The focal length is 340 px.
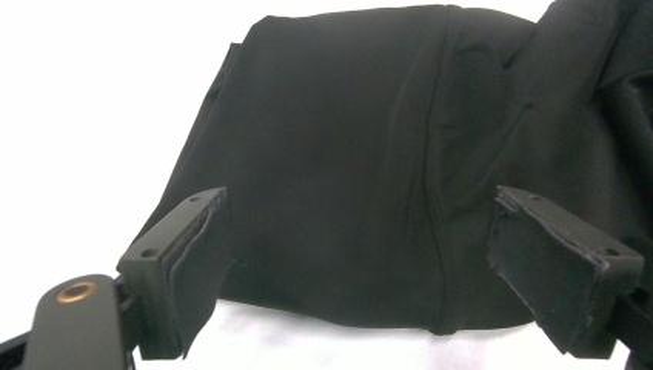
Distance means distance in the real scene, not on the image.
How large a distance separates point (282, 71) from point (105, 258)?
12.2cm

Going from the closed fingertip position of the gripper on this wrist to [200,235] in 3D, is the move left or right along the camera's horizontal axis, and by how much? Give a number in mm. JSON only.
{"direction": "left", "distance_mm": 39}

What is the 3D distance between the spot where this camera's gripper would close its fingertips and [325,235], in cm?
2.9

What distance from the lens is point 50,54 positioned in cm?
19.0

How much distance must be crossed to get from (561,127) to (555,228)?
0.450 feet

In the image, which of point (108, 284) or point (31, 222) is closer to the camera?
point (108, 284)

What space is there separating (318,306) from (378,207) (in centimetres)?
4.8

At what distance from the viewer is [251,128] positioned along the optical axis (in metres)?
0.165

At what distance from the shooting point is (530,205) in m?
0.080

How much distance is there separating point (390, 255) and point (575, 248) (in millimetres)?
76

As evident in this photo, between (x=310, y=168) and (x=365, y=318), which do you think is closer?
(x=365, y=318)

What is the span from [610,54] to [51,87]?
1.052 ft

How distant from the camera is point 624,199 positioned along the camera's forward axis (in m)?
0.162

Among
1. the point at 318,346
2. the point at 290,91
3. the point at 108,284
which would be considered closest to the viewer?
the point at 108,284

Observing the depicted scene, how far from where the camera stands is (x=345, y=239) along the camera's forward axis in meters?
0.136

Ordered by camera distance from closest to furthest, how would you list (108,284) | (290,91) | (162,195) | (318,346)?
(108,284), (318,346), (162,195), (290,91)

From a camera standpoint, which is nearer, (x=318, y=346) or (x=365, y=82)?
(x=318, y=346)

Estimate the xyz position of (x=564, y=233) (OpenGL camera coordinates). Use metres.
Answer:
(0.050, -0.010, -0.069)

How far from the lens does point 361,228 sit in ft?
0.447

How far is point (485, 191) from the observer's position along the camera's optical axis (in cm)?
15.8

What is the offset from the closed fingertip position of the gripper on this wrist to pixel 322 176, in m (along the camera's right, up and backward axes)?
(-0.012, 0.012, -0.042)

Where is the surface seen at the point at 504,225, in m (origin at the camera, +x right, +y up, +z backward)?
(0.046, -0.011, -0.086)

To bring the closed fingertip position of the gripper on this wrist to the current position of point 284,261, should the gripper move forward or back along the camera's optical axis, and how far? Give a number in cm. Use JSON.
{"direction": "forward", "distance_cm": 2.3}

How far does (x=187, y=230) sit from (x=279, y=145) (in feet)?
0.307

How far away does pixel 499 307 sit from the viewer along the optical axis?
0.407ft

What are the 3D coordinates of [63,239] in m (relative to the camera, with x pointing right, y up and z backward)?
(-0.112, -0.023, -0.141)

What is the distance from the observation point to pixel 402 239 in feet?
0.441
